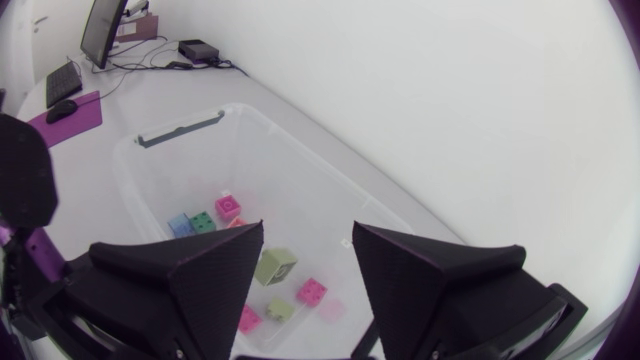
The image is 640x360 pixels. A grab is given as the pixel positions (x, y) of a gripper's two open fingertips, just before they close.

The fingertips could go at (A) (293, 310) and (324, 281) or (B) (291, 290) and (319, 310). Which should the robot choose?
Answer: B

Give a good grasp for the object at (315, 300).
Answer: [[290, 283], [328, 306]]

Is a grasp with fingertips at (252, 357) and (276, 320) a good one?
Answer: No

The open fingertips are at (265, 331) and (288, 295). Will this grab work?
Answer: Yes

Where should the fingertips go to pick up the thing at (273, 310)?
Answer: [[268, 326], [285, 300]]

